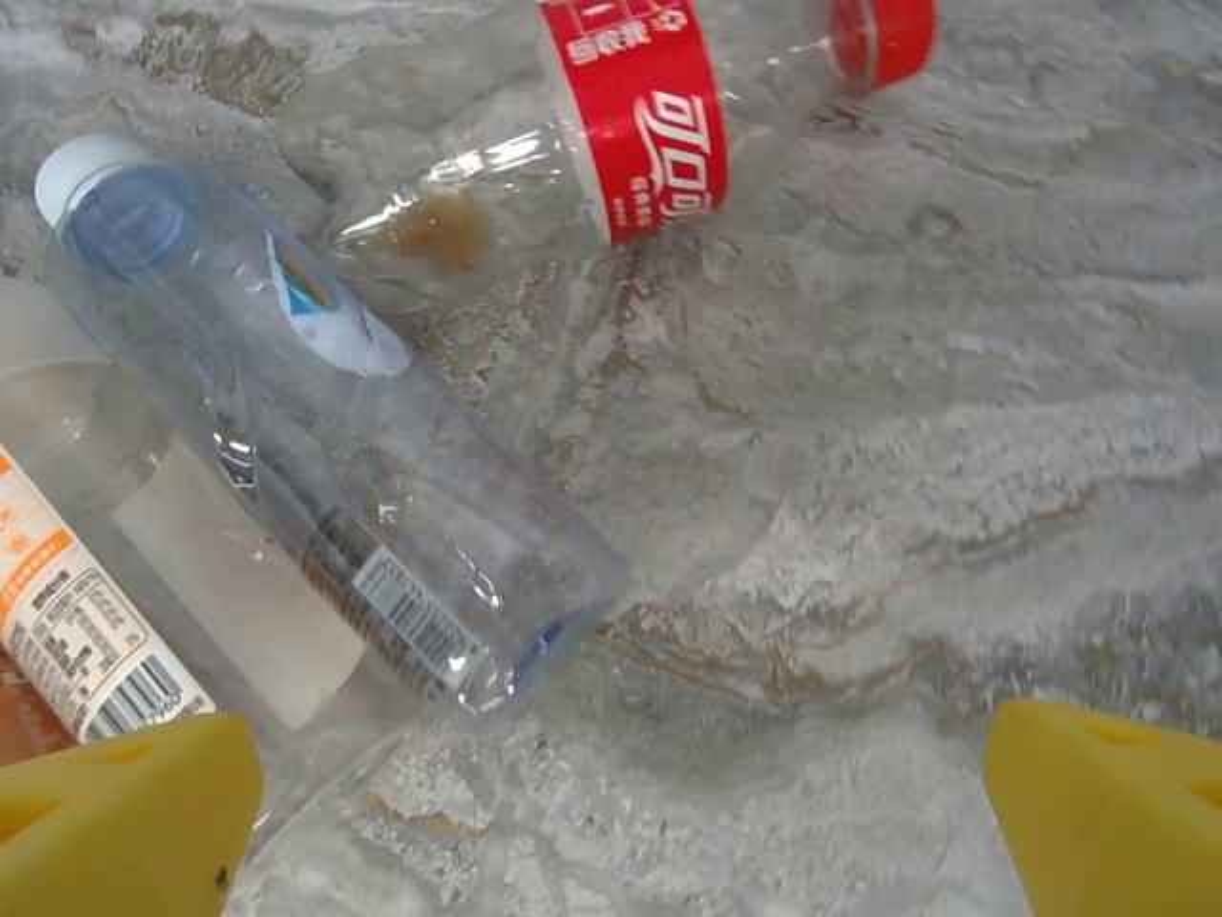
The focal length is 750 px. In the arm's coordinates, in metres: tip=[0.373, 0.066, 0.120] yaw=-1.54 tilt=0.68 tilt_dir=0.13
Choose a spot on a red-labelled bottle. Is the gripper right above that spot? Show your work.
Red-labelled bottle: pixel (640, 115)
Going straight down, the gripper lands at: (652, 687)
Gap right in the image ≈ 0.003 m
Gap up in the image ≈ 0.125 m
Image right, in the arm's axes = (cos(yaw), sin(yaw)) = (cos(-1.54), sin(-1.54)) = (0.031, -1.000)
Image up, in the arm's axes = (-sin(yaw), cos(yaw)) = (1.000, 0.031)
Move = gap right · image right + gap up · image up = 0.003 · (0.031, -1.000) + 0.125 · (1.000, 0.031) = (0.125, 0.001) m
New position = tip + move = (0.373, 0.066) + (0.125, 0.001) = (0.498, 0.067) m
Distance to move = √(0.125² + 0.001²) = 0.125 m
Lined up (within 0.02 m)? 0.125 ≥ 0.02, so no
